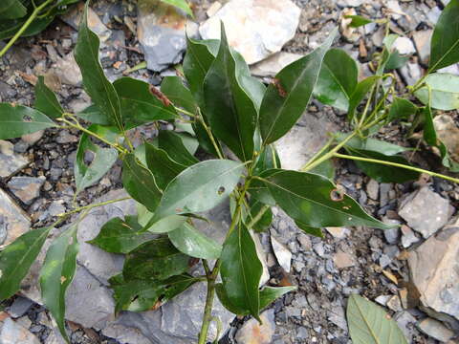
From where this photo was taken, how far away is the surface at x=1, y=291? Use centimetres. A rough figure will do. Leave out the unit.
54

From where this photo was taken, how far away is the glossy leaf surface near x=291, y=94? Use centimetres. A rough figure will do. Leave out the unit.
44

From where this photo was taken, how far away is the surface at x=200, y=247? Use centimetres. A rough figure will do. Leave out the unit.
52

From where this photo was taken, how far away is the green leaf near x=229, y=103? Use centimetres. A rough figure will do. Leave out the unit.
46

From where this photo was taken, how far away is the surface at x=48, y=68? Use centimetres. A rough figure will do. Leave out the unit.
66

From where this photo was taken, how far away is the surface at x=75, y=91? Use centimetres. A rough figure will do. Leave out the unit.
65

